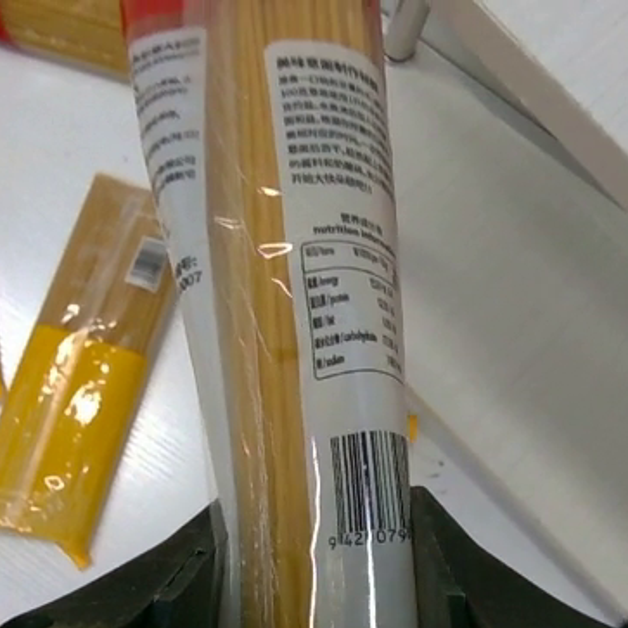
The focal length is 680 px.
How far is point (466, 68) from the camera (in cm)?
52.5
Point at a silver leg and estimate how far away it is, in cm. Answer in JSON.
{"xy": [400, 26], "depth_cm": 46.6}
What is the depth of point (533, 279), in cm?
50.4
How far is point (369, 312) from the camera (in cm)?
13.7
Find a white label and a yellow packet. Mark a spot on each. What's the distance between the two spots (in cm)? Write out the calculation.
White label: pixel (327, 87), depth ≈ 14.3 cm
Yellow packet: pixel (54, 450), depth ≈ 46.5 cm
Gap across the image ≈ 22.3 cm
Depth gap = 46.5 - 14.3 = 32.2 cm
Straight-line distance = sqrt(gap across the image^2 + depth gap^2) = sqrt(22.3^2 + 32.2^2) = 39.2 cm
